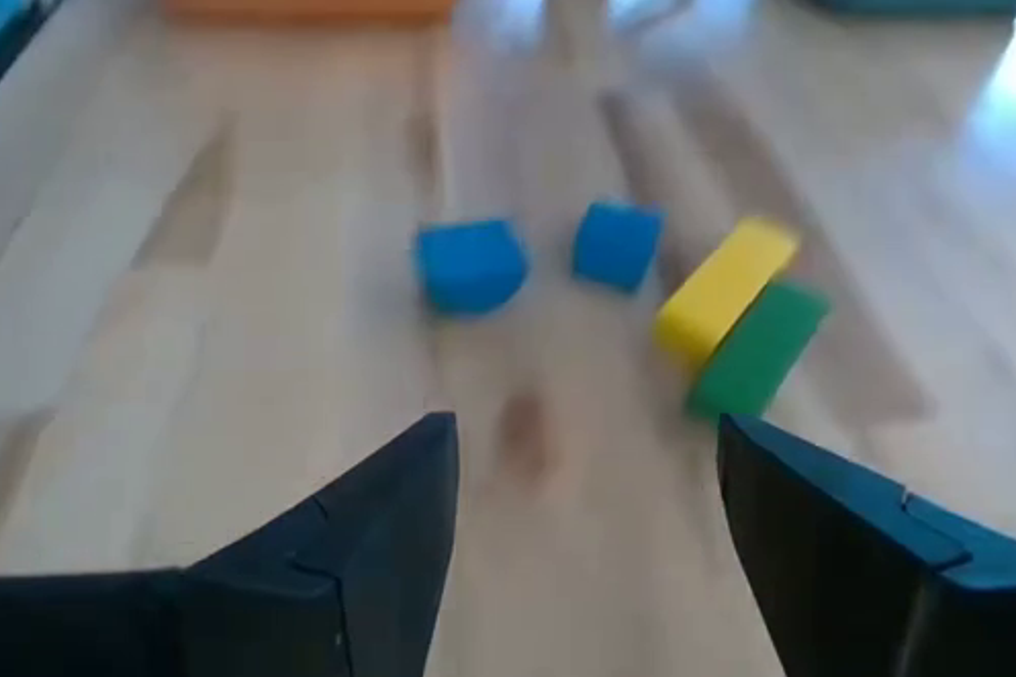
- the blue cube at pixel (473,268) span across: 1.6 inches.
- the yellow bar at pixel (700,313) span across: 0.9 inches.
- the green bar at pixel (755,356) span across: 1.0 inches.
- range to the yellow bar at pixel (700,313): 9.7 inches.
- camera depth of the blue cube at pixel (473,268): 9.6 inches.
- the green bar at pixel (755,356) distance to camera: 9.3 inches.
